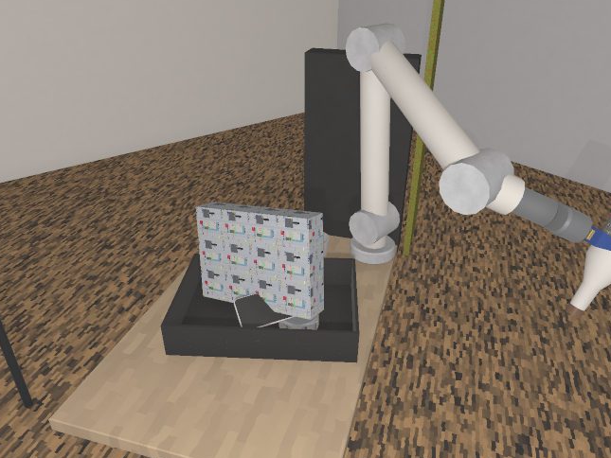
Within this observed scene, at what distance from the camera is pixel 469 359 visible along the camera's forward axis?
6.290 ft

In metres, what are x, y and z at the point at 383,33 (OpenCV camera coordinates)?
(0.163, -0.410, 1.039)

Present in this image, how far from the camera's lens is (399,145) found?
2297 mm

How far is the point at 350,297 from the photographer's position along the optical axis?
1.146m

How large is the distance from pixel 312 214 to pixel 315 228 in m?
0.029

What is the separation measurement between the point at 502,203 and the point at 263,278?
18.80 inches

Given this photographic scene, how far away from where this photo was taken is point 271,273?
1000mm

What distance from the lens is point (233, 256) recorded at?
1.040 m

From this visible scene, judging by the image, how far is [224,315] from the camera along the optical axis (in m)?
1.088

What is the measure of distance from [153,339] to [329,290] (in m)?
0.406

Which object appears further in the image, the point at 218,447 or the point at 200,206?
the point at 200,206

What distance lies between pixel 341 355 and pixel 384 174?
1.489ft

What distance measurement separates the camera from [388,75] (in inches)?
39.12

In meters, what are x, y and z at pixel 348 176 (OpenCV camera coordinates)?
(0.210, -0.259, 2.447)

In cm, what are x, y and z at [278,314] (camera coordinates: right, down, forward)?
(-5.5, 17.7, 101.9)

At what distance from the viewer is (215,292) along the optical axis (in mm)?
1091

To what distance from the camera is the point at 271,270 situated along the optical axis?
0.998 m

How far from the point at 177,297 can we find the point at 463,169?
0.620m

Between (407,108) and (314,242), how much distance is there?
314 mm
